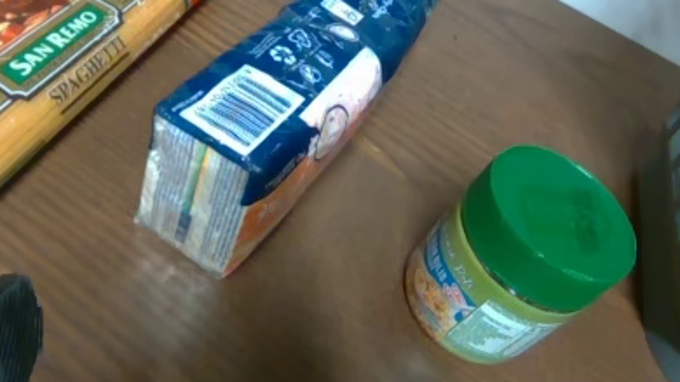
- What's the physical length of the green-lidded jar?
- 3.9 in
- open gripper how much for the green-lidded jar?
- 2.3 in
- depth from camera for the green-lidded jar
- 8.4 in
